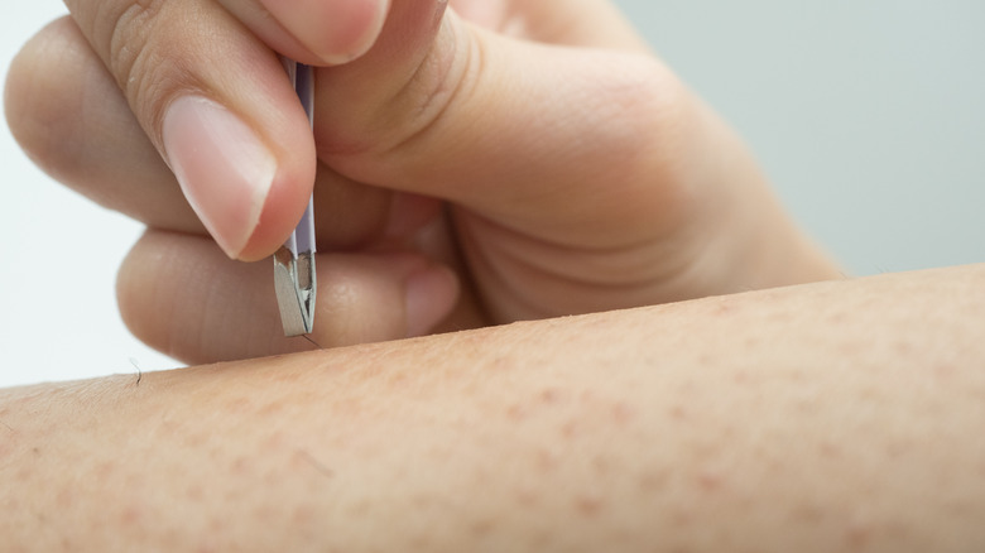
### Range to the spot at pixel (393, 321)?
14.3 centimeters

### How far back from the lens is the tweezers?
11.8 centimeters

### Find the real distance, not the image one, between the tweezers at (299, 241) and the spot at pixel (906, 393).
5.3 centimeters

